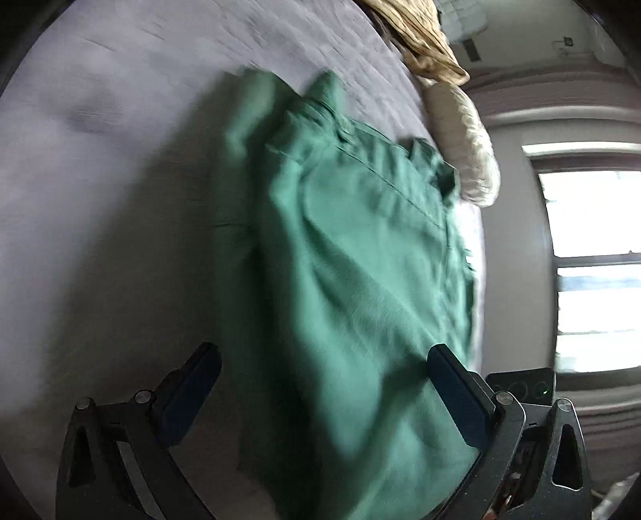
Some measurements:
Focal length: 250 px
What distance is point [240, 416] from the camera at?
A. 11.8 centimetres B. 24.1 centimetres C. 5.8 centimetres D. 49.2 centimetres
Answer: A.
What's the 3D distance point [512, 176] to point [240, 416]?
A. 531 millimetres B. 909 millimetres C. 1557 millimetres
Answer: C.
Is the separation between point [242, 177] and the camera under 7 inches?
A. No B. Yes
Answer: B.
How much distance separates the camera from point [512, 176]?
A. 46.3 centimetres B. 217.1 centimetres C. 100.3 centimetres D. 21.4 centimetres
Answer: C.
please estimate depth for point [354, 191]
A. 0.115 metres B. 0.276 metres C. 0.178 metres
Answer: C.
